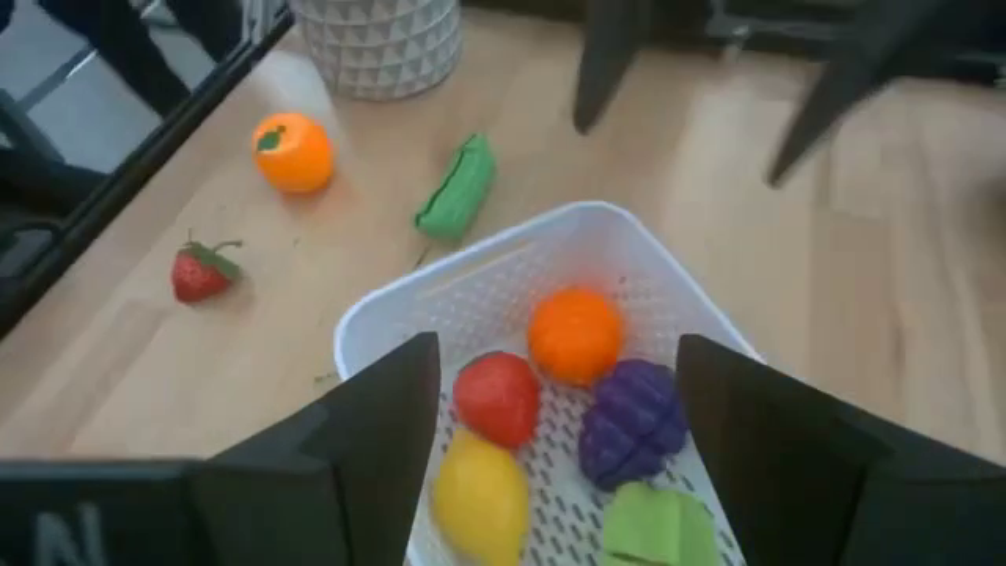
[INFO] the orange toy fruit at (x=574, y=330) span across (inches): 2
